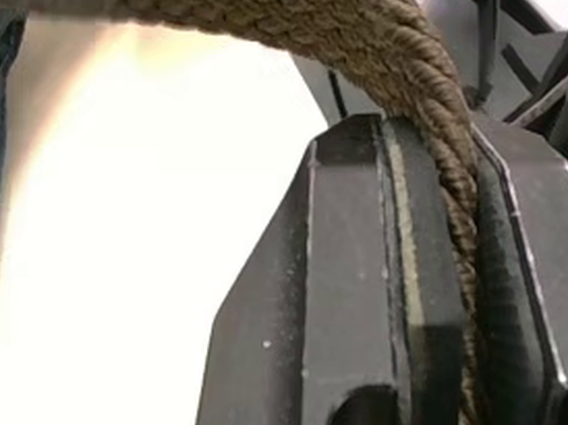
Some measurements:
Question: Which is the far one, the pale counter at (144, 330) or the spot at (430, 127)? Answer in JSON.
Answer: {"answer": "pale counter at (144, 330)"}

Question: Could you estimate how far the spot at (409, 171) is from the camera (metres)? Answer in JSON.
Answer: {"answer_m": 0.071}

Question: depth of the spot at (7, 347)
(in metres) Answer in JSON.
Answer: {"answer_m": 0.240}

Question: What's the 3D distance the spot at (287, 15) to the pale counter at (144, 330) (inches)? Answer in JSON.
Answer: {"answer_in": 7.5}

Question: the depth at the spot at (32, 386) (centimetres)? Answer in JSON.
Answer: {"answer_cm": 23.6}

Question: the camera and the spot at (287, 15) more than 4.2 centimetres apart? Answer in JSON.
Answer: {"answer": true}

